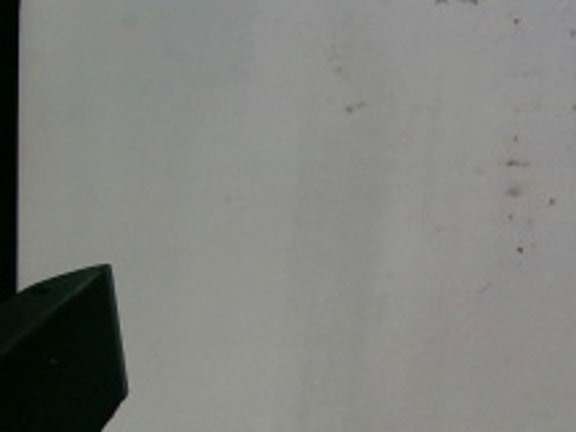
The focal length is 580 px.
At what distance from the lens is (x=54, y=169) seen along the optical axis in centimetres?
22.3

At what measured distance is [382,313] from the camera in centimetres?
21.4

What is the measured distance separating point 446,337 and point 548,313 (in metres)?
0.040

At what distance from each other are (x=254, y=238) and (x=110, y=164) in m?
0.059

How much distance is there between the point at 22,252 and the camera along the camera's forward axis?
0.224 metres

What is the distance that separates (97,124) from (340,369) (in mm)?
127

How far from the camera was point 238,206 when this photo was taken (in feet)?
0.714

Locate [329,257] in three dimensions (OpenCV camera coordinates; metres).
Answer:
(0.016, 0.015, 0.215)

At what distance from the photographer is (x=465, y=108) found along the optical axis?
212mm

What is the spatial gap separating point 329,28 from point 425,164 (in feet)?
0.200

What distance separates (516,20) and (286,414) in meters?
0.171

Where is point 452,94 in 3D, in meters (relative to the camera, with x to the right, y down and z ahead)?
(0.061, -0.045, 0.213)

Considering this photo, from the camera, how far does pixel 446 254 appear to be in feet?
0.696

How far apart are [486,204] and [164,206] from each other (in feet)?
0.392

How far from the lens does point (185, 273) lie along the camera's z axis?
0.219m

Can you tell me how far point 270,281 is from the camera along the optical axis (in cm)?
21.7

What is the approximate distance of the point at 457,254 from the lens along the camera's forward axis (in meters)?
0.212

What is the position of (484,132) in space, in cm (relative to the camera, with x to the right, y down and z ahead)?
(7.3, -3.1, 21.2)
